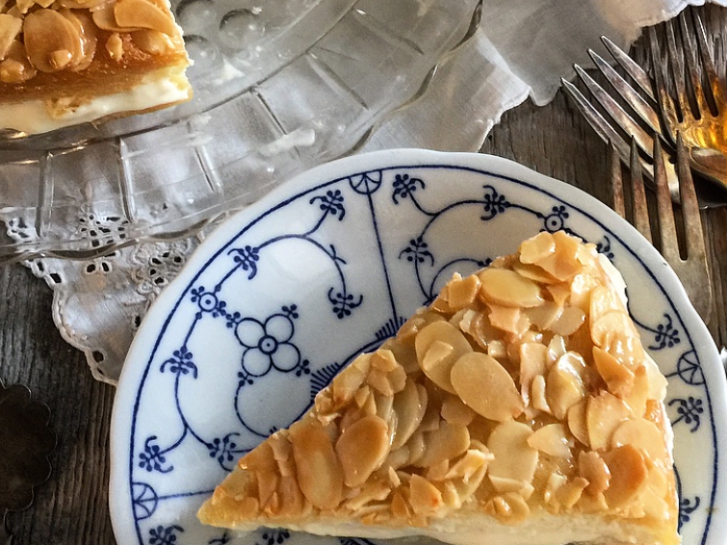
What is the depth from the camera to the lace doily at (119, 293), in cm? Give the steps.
Edges: (24, 265), (213, 228)
Physical span across the line of sight ≈ 6.0 cm
Apparent span = √((213 − 24)² + (265 − 228)²) = 193 px
Focal length ≈ 1230 px
Distance = focal length × physical span ÷ apparent span = 1230 × 6.0 ÷ 193 = 38.2 cm
